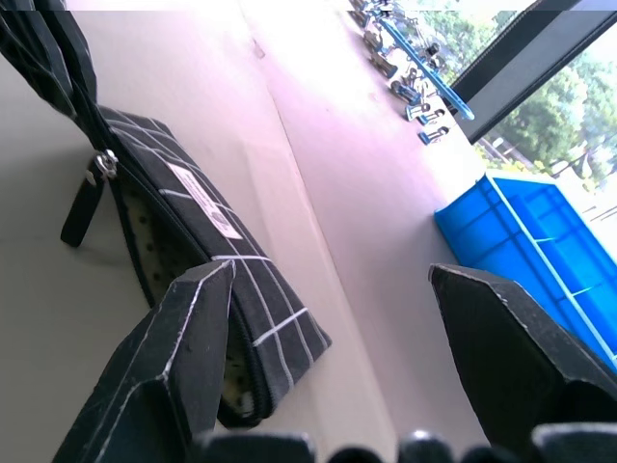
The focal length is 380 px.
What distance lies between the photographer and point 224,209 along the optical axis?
0.762 ft

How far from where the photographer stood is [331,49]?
0.577 m

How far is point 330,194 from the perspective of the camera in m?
0.375

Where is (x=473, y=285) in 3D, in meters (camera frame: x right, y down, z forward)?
(0.037, 0.012, 0.082)

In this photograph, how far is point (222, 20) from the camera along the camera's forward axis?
436 mm

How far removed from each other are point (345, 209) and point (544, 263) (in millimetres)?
191

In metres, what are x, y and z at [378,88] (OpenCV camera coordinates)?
(0.121, -0.230, 0.611)

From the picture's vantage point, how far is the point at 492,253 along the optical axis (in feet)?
1.283

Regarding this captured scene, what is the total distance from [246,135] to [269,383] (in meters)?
0.240

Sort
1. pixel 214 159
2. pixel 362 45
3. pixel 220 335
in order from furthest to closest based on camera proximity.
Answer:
pixel 362 45, pixel 214 159, pixel 220 335

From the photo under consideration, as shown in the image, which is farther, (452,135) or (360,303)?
(452,135)

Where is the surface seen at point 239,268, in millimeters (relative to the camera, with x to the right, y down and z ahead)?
(-33, 19, 195)

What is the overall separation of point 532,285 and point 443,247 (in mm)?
115

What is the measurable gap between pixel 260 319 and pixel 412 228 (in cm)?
29.2

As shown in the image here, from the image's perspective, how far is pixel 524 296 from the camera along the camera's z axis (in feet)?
0.242

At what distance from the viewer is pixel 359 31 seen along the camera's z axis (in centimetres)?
69.7

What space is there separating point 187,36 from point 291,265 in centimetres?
26.3

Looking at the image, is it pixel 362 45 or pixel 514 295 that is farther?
pixel 362 45

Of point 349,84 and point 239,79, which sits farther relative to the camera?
point 349,84

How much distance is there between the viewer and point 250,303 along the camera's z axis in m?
0.186

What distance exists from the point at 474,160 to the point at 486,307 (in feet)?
2.286

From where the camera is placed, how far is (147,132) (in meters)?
0.230

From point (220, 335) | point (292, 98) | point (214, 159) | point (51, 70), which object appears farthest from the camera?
point (292, 98)
